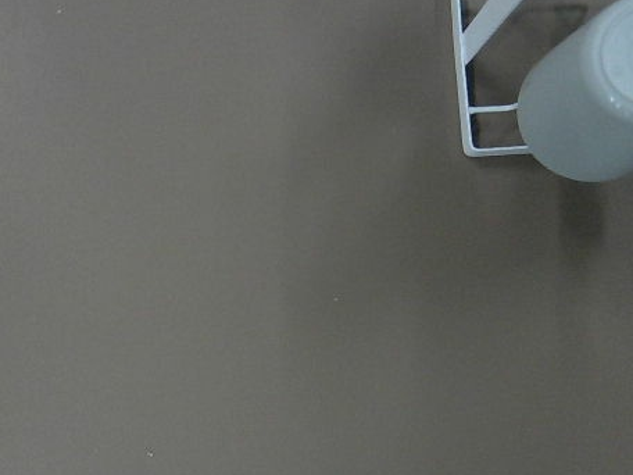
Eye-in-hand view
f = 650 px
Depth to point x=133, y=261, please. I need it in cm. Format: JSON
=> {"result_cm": 39.3}
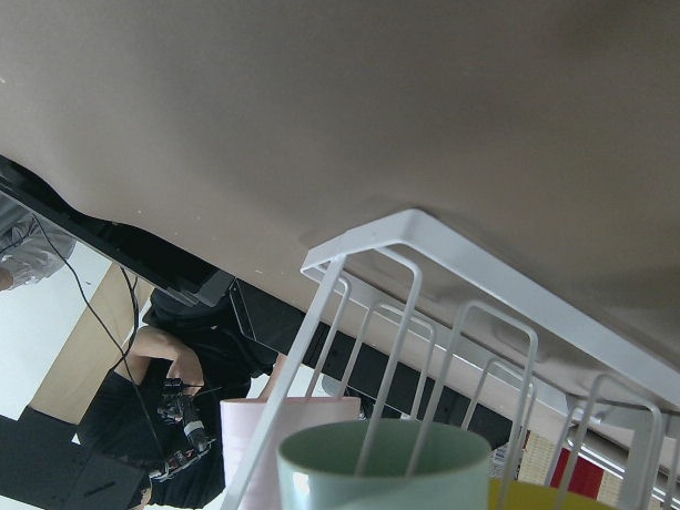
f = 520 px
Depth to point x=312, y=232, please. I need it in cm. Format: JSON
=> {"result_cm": 27.3}
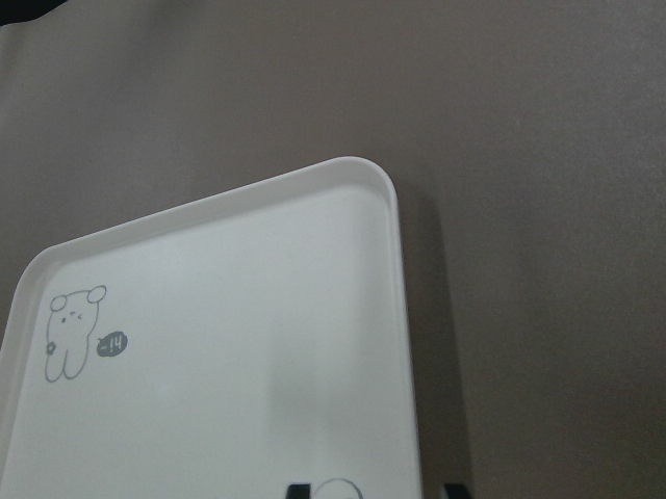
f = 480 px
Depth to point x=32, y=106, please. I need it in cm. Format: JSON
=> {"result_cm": 53.3}
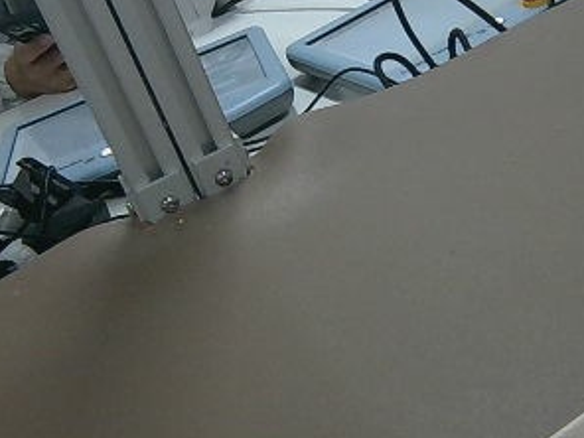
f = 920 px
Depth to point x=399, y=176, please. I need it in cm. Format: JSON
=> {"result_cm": 48.1}
